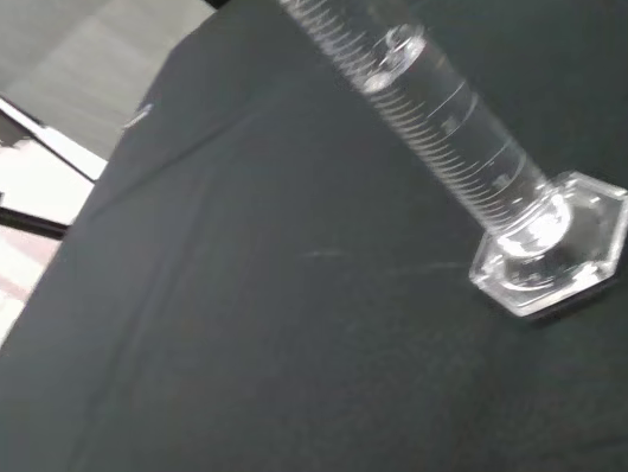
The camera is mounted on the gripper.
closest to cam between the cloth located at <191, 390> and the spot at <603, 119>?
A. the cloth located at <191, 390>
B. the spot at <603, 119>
B. the spot at <603, 119>
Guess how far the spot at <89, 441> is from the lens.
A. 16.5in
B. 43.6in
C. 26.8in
A. 16.5in
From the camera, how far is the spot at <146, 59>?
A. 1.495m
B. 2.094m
B. 2.094m
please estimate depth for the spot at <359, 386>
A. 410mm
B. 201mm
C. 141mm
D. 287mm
D. 287mm
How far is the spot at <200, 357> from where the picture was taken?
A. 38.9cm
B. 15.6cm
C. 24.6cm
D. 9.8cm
A. 38.9cm
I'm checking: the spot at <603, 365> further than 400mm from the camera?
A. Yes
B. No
B. No
